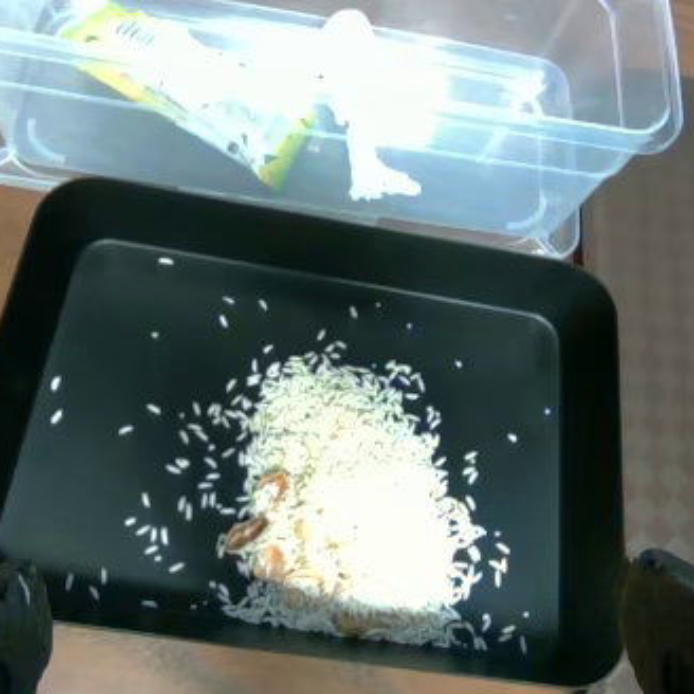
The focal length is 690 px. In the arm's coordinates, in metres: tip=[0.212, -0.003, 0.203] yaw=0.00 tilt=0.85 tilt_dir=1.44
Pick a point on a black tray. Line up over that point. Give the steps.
Black tray: pixel (508, 314)
Going straight down, the gripper lands at: (248, 616)
Error right in the picture: about 0.127 m
Error up in the picture: about 0.147 m
Picture right, in the arm's axes = (cos(yaw), sin(yaw)) = (cos(0.00), sin(0.00)) = (1.000, 0.000)
Picture up, in the arm's axes = (-sin(yaw), cos(yaw)) = (0.000, 1.000)
Move = error right * picture right + error up * picture up = 0.127 * (1.000, 0.000) + 0.147 * (0.000, 1.000) = (0.127, 0.147) m
New position = tip + move = (0.212, -0.003) + (0.127, 0.147) = (0.339, 0.144) m
Length of the move = sqrt(0.127^2 + 0.147^2) = 0.194 m
Already lined up (within 0.02 m)? 0.194 >= 0.02, so no
